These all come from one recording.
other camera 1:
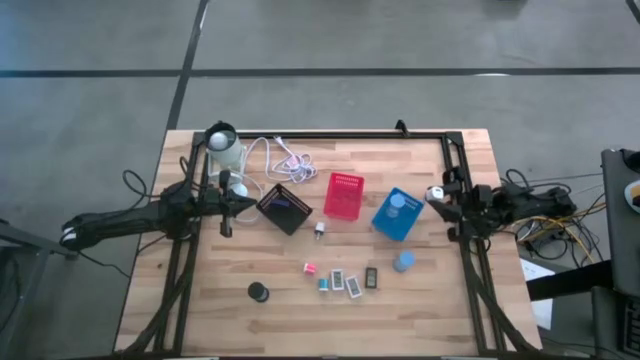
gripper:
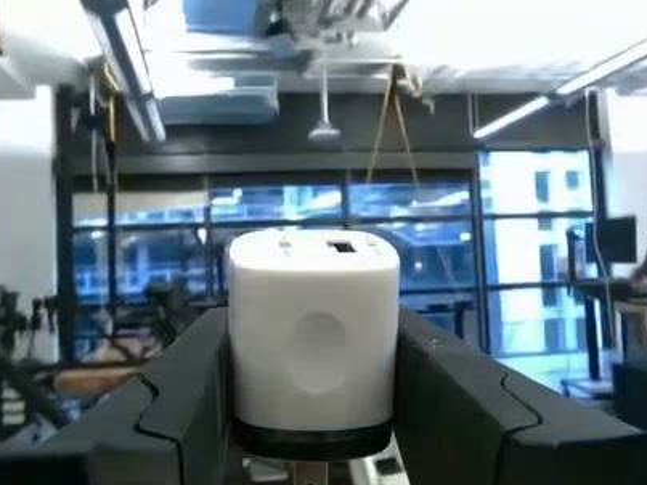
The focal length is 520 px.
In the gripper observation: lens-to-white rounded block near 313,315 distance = 8 centimetres
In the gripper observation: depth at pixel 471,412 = 7 centimetres
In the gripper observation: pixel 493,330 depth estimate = 495 centimetres
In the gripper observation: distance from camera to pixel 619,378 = 342 centimetres
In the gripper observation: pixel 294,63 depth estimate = 406 centimetres
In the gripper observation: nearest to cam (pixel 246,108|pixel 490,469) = pixel 490,469
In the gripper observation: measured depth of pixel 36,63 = 351 centimetres
